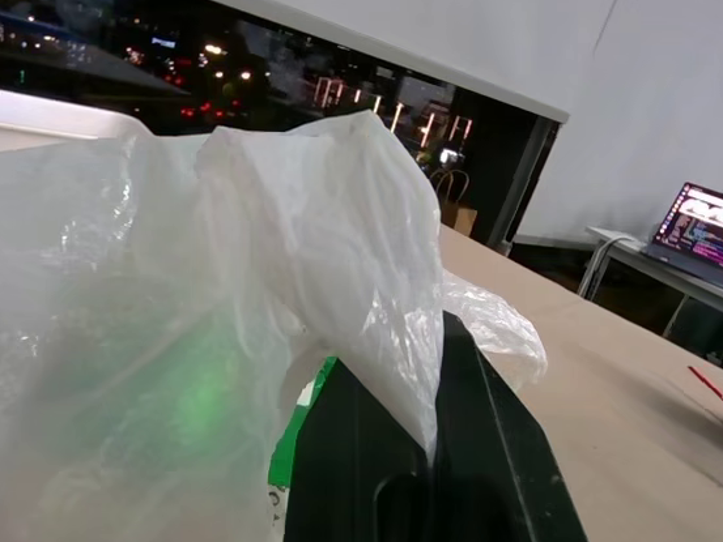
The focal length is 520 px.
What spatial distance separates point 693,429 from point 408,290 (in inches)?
17.46

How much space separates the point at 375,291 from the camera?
0.07 meters

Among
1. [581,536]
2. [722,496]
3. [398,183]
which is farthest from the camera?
[722,496]

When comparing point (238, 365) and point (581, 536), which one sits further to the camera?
point (238, 365)

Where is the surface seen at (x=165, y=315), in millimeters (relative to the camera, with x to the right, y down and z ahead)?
(-40, 9, 103)

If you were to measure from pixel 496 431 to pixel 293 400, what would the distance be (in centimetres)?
4.9

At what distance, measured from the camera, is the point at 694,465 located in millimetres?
354

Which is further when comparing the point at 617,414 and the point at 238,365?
the point at 617,414

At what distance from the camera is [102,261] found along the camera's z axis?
104mm

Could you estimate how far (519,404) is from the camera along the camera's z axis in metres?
0.06

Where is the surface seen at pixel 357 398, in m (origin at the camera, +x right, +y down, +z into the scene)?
(-0.001, 0.016, 0.063)

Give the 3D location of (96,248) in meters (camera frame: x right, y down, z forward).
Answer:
(-0.055, -0.005, 0.104)

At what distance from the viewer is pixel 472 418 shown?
60 millimetres

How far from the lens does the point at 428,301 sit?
69 millimetres

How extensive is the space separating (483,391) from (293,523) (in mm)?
27

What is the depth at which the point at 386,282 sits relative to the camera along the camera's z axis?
0.07 m

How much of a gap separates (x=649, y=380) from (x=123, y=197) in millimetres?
496

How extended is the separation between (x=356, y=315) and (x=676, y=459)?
0.38m

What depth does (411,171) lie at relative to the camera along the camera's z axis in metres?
0.08

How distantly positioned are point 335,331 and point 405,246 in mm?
16

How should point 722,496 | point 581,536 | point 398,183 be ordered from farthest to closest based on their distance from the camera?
point 722,496 > point 398,183 > point 581,536

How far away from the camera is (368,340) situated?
0.06 metres

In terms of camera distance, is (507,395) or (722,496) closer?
(507,395)
